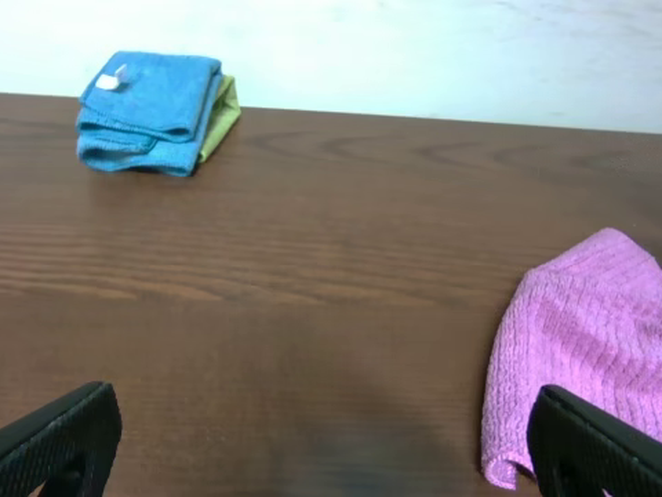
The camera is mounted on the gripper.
Find the distance between the cloth at [144, 119] and the camera. Reply in plain English.
=> The distance between the lens and the cloth at [144, 119] is 43.4 cm.
To center the gripper on the cloth at [144, 119], go left or right? Reply in plain English.
=> To center on the cloth at [144, 119], the arm must translate left.
